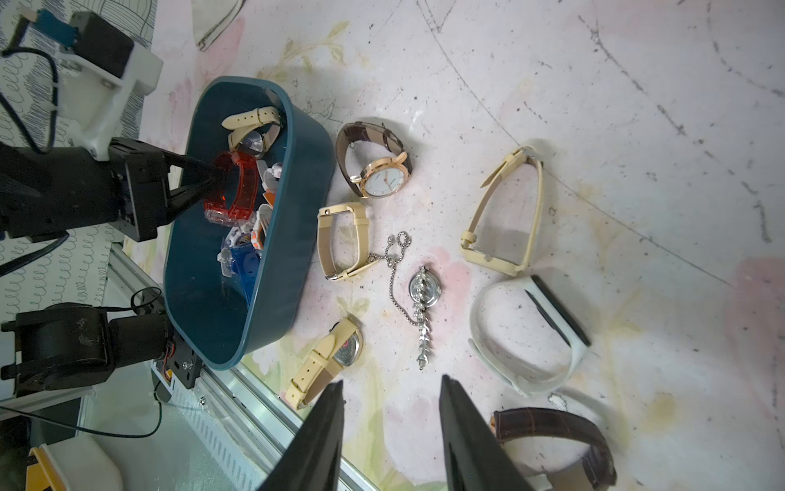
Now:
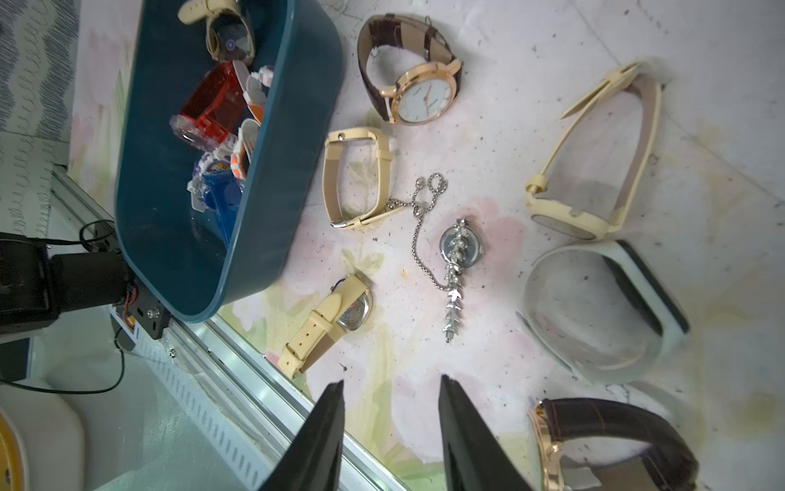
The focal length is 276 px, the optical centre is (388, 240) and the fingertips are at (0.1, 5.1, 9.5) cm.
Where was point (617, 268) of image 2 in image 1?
[533, 298]
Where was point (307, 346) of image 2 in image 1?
[308, 380]
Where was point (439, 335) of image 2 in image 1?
[415, 364]
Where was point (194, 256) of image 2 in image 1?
[222, 313]
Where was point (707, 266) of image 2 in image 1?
[603, 290]
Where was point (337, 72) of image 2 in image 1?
[328, 160]
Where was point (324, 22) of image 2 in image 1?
[316, 127]
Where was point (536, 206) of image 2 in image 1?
[464, 255]
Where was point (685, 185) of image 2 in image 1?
[577, 229]
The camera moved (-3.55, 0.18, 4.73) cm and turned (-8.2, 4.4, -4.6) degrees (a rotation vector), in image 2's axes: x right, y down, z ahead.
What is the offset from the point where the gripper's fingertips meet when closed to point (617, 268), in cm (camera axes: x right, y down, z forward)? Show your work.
In image 1: (533, 298)
Lens distortion: small
Corrected for the turn = (533, 298) rotated by (8.2, -4.4, 4.6) degrees = (501, 266)
Disparity in x = 501 - 617 = -116 px
Pixels from centre = 501 - 388 = 113 px
Depth = (focal length * move right - pixels from centre * move ahead) / disparity = (276 * (-3.55) - 113 * 4.73) / (-116) = (-979.8 - 534.49) / (-116) = -1514.29 / (-116) = 13.1 cm
Right of the camera = (x - centre x) * depth / focal length = (617 - 388) * 13.1 / 276 = 10.9 cm
Down from the camera = (y - centre y) * depth / focal length = (268 - 240) * 13.1 / 276 = 1.3 cm
Offset = (right, down, depth) - fingertips = (10.9, 1.3, 13.1) - (0.1, 5.1, 9.5) = (10.8, -3.8, 3.6) cm
If I closed now, would that point be between the fingertips? no
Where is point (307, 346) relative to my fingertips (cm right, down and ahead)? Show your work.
In image 1: (308, 380)
Lens distortion: small
Corrected for the turn = (308, 380) rotated by (8.2, -4.4, 4.6) degrees = (281, 329)
Disparity in x = 281 - 307 = -26 px
Pixels from centre = 281 - 388 = -107 px
Depth = (focal length * move right - pixels from centre * move ahead) / disparity = (276 * (-3.55) - (-107) * 4.73) / (-26) = (-979.8 - (-506.11)) / (-26) = -473.69 / (-26) = 18.2 cm
Right of the camera ~ -5.4 cm
Down from the camera ~ 6.5 cm
Offset = (right, down, depth) - fingertips = (-5.4, 6.5, 18.2) - (0.1, 5.1, 9.5) = (-5.5, 1.4, 8.7) cm
If I closed now, would that point be between the fingertips? no
